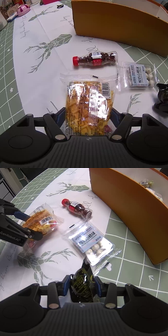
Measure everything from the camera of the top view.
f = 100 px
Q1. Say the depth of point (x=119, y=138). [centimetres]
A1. 5.6cm.

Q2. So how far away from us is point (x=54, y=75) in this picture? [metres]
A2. 0.215m.

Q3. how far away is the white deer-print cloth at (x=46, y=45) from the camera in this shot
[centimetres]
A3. 25.2cm.

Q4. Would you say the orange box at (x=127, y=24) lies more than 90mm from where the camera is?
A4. Yes.

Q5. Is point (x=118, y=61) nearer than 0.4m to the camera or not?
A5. Yes.

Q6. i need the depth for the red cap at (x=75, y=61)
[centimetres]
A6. 19.9cm.

